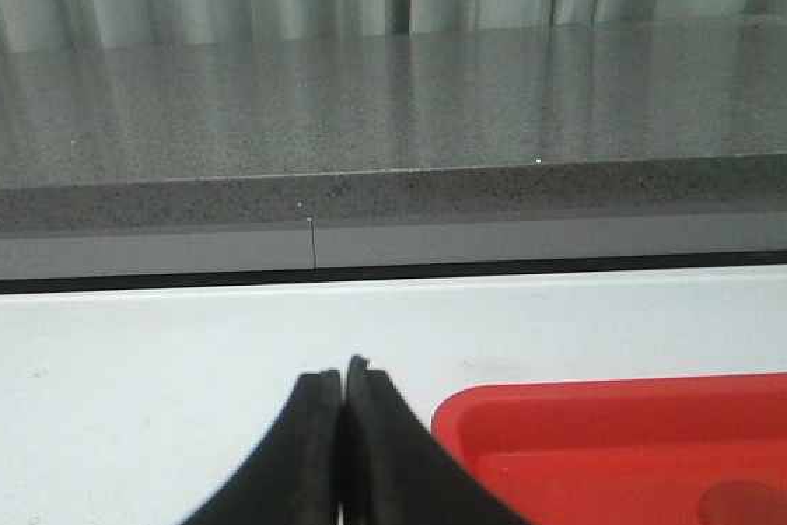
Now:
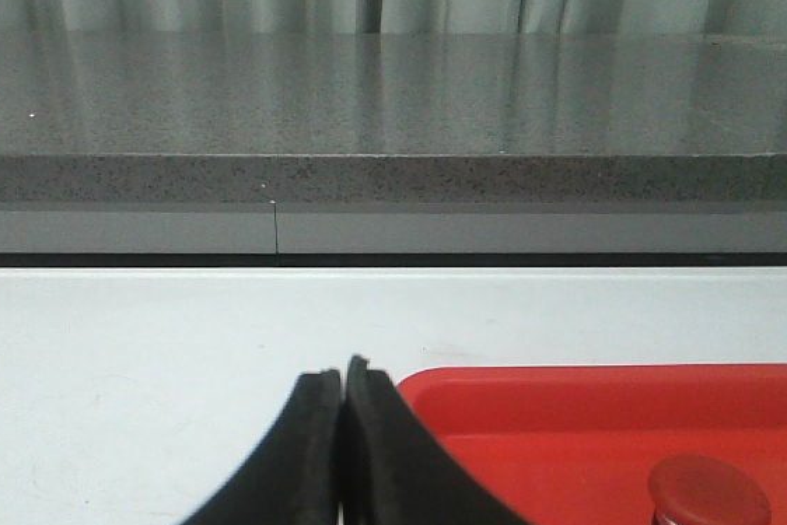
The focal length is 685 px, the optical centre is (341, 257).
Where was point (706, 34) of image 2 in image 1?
[747, 15]
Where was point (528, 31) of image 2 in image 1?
[561, 22]
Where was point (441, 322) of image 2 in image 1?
[482, 335]
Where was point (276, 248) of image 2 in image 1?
[314, 263]
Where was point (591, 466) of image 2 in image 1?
[640, 485]
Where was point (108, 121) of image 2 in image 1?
[146, 144]
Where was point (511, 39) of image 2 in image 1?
[544, 33]
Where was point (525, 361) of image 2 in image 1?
[569, 375]
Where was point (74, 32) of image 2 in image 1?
[110, 50]
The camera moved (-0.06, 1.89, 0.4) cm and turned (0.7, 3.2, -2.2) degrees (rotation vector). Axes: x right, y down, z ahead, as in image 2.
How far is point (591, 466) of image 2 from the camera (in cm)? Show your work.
In image 1: (640, 485)
Lens distortion: small
Corrected for the turn = (640, 485) rotated by (-0.7, -3.2, 2.2) degrees = (588, 500)
Disparity in y = 500 − 466 = 34 px
Pixels from centre = 500 − 257 = 243 px
Depth = (focal length × move down − pixels from centre × move ahead) ÷ disparity = (685 × 1.89 − 243 × 0.4) ÷ 34 = (1294.65 − 97.2) ÷ 34 = 1197.45 ÷ 34 = 35.2 cm
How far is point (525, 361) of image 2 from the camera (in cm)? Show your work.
In image 1: (569, 375)
Lens distortion: small
Corrected for the turn = (569, 375) rotated by (-0.7, -3.2, 2.2) degrees = (523, 389)
Disparity in y = 389 − 361 = 28 px
Pixels from centre = 389 − 257 = 132 px
Depth = (focal length × move down − pixels from centre × move ahead) ÷ disparity = (685 × 1.89 − 132 × 0.4) ÷ 28 = (1294.65 − 52.8) ÷ 28 = 1241.85 ÷ 28 = 44.4 cm
